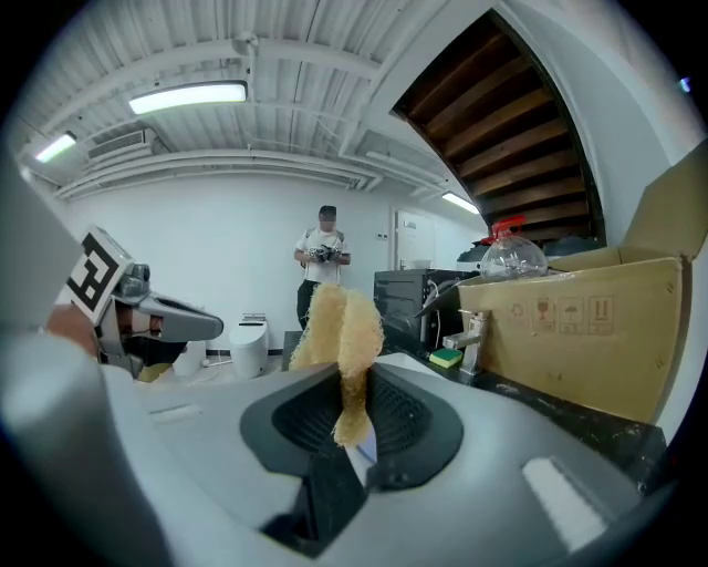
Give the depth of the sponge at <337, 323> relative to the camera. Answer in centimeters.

10.8cm

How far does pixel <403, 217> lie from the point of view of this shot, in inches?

110.1in

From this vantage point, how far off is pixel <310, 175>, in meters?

2.061m

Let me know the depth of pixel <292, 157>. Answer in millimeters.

1689mm

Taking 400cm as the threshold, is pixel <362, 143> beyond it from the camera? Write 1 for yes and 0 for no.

0

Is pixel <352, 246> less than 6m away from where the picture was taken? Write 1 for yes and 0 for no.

1

